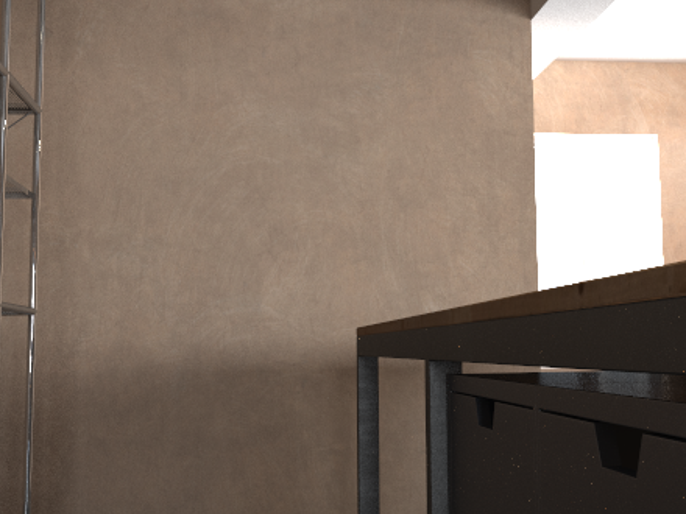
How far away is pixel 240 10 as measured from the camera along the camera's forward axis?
573 cm

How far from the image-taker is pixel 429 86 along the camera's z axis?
18.9 ft

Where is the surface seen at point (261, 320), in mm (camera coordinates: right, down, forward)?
(-326, 249, 5649)

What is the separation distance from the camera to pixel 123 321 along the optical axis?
5612 mm

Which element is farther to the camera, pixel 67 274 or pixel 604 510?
pixel 67 274

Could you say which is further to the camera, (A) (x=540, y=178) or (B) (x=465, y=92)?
(A) (x=540, y=178)

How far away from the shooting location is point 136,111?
567 centimetres

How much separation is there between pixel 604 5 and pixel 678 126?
291 centimetres

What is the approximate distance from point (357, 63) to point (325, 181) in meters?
0.52

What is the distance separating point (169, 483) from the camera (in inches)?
220

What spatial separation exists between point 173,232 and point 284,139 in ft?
1.92

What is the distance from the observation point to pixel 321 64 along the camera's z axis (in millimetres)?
5733

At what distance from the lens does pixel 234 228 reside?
18.6 ft

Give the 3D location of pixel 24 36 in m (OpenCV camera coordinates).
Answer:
(-1.29, -0.90, 5.66)

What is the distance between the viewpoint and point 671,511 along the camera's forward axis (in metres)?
1.06

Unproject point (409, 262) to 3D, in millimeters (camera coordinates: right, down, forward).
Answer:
(273, 21, 5700)

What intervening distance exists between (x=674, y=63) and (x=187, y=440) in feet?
13.8

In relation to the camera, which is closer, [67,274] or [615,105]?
[67,274]

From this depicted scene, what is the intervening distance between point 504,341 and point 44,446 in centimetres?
422

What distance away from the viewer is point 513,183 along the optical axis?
5753 millimetres

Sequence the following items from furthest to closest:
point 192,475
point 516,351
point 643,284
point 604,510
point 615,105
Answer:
point 615,105
point 192,475
point 516,351
point 604,510
point 643,284

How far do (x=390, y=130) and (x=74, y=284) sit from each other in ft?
4.64

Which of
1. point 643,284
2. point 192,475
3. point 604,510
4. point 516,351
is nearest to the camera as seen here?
point 643,284
